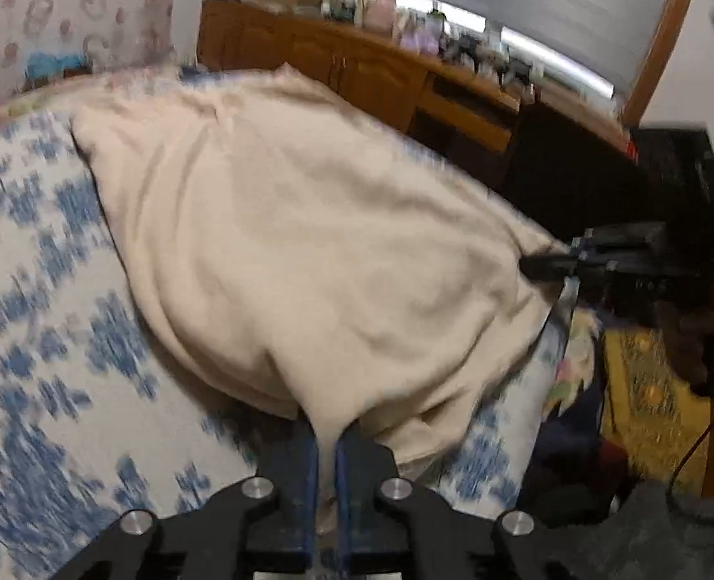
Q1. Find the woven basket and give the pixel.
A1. I don't see any woven basket in this image.

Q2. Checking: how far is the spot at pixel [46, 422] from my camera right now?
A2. 5 inches

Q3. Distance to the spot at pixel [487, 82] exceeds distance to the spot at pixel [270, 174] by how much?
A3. 39 inches

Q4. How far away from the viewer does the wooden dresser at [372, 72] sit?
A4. 53 inches

